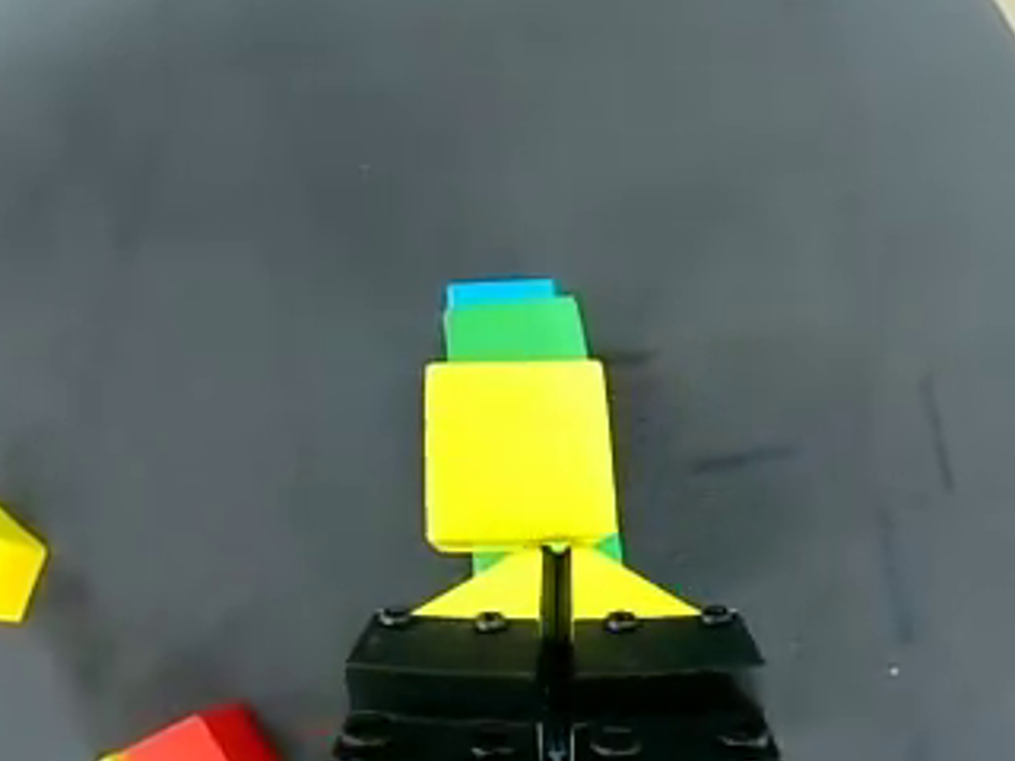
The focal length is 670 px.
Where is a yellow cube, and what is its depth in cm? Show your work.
Pixel: (515, 426)
Opposite edges: (426, 456), (610, 456)
Apparent size = 610 - 426 = 184 px
True size ~ 2.9 cm
Distance from the camera = focal length * true size / apparent size = 670 * 2.9 / 184 = 10.6 cm
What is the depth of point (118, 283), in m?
0.196
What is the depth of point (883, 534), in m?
0.187
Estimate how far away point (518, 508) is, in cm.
10.1
